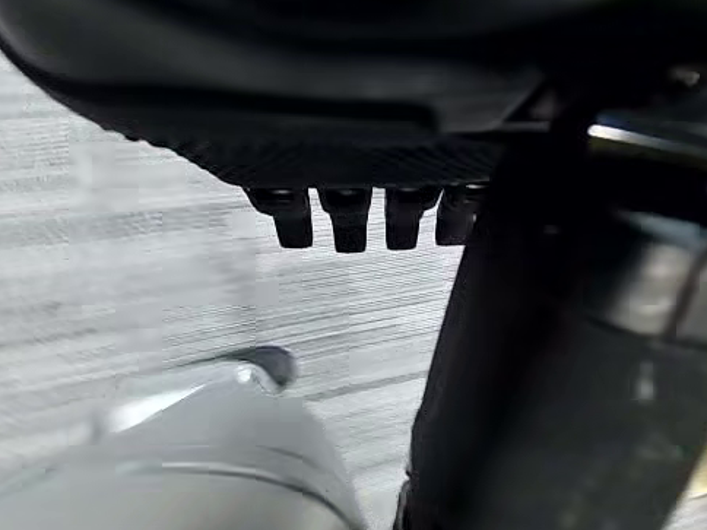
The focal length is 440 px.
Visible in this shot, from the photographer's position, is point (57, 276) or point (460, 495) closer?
point (460, 495)

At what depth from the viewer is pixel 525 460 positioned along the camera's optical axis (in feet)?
0.167

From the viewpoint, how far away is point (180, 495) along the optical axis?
0.435 ft

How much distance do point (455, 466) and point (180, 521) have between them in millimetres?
100

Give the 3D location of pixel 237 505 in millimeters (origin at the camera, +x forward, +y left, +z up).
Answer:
(124, 33, -70)

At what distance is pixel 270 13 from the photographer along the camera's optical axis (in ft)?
0.152

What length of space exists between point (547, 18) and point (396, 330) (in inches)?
23.15

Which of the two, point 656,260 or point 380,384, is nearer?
point 656,260

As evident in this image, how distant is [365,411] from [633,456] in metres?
0.563

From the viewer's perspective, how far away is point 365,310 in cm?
61.8

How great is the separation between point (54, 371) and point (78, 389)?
0.113 ft

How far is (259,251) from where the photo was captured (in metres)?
0.610

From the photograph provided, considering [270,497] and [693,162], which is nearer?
[693,162]

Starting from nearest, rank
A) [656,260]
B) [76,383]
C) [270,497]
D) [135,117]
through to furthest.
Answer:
1. [656,260]
2. [135,117]
3. [270,497]
4. [76,383]

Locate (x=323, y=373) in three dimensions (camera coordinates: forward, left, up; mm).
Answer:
(584, 39, -146)

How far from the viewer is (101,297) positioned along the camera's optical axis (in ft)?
1.856

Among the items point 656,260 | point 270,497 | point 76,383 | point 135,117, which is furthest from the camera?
point 76,383

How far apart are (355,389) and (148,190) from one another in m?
0.380

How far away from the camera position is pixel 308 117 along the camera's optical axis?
0.192 ft

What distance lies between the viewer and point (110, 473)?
0.123 m

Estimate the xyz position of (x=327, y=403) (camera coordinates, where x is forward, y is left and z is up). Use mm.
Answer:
(576, 32, -185)

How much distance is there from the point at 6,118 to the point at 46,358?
1.017 feet

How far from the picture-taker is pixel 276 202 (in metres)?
0.127
